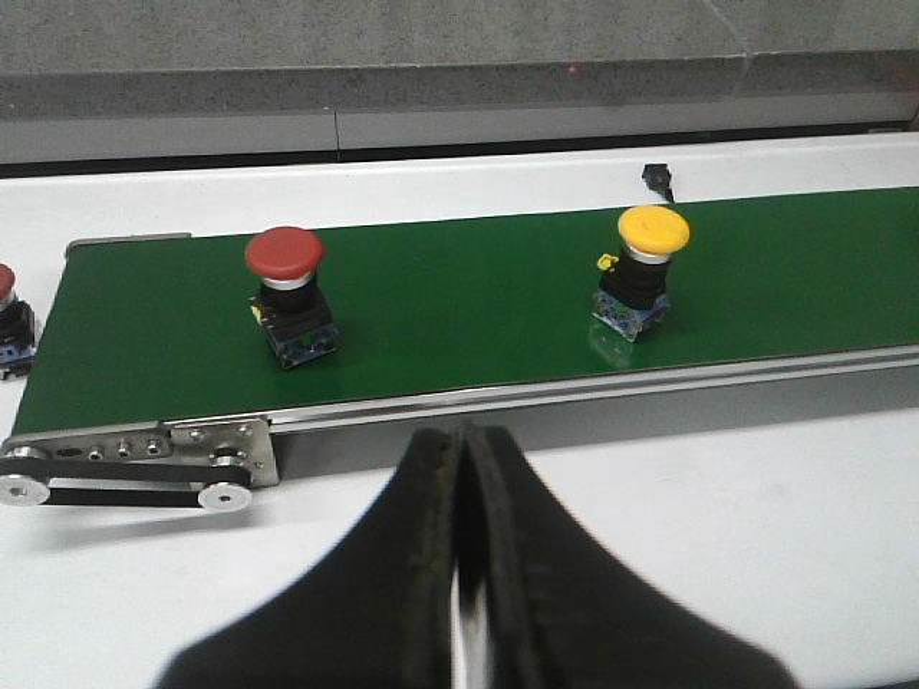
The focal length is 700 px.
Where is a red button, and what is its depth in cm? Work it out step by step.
Location: (282, 251)
Edge pixels: (246, 253), (323, 253)
Size in the image = 323 - 246 = 77 px
True size ≈ 3.9 cm
Depth = focal length · true size / size in the image = 700 · 3.9 / 77 = 35.5 cm
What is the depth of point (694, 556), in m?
0.401
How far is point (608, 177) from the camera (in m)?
0.653
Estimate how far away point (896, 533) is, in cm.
41.4
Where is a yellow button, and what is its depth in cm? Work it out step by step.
Location: (649, 228)
Edge pixels: (619, 229), (689, 229)
Size in the image = 689 - 619 = 70 px
True size ≈ 3.7 cm
Depth = focal length · true size / size in the image = 700 · 3.7 / 70 = 37.0 cm
